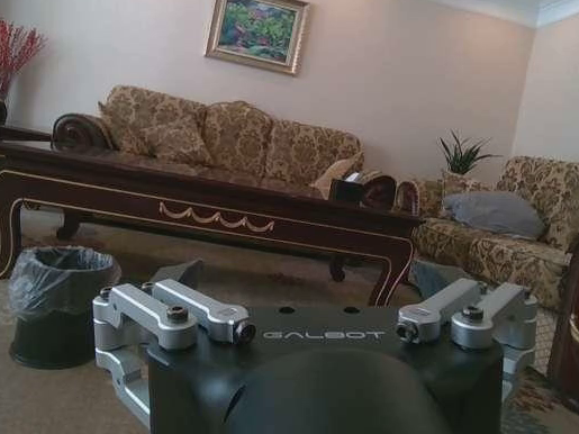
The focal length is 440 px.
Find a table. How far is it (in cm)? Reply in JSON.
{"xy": [191, 200], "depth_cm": 171.9}
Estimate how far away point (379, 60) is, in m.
3.95
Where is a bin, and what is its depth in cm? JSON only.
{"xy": [55, 301], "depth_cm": 110.6}
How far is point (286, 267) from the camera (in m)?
2.63
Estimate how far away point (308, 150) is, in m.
3.55
